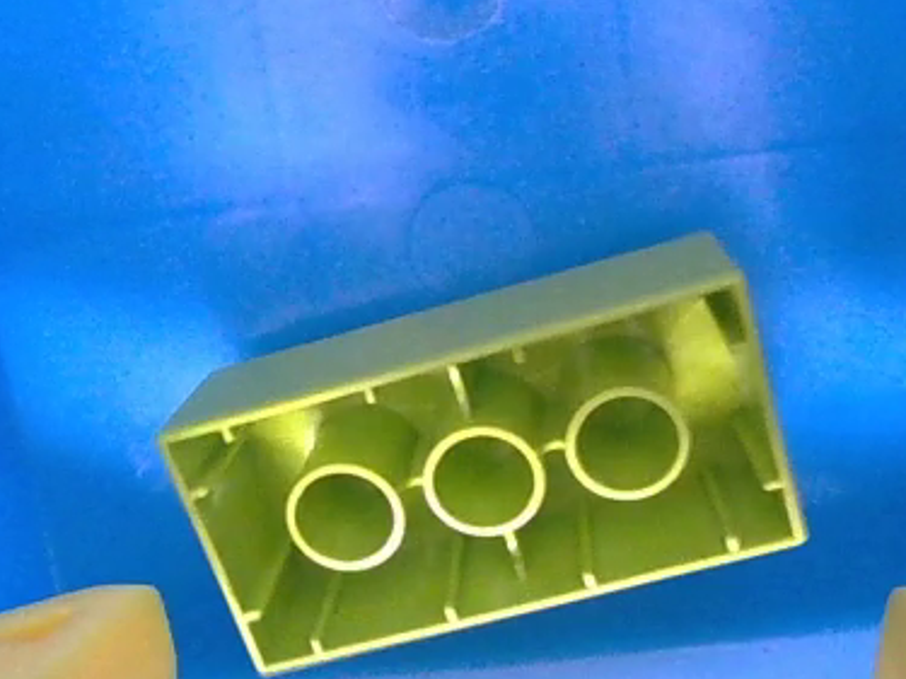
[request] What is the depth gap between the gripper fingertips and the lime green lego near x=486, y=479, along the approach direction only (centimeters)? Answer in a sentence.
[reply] The lime green lego near x=486, y=479 lies ahead of the gripper tips, along the gripper axis, by 3.0 centimeters.
